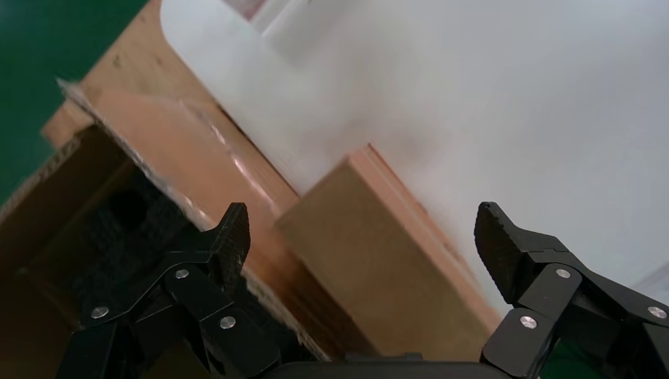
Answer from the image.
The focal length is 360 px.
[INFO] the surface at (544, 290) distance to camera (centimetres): 10
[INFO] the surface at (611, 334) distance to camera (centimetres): 9
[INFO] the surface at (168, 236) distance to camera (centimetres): 31
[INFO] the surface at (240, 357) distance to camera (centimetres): 8
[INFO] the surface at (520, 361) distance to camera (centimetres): 7
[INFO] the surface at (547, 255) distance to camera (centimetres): 12
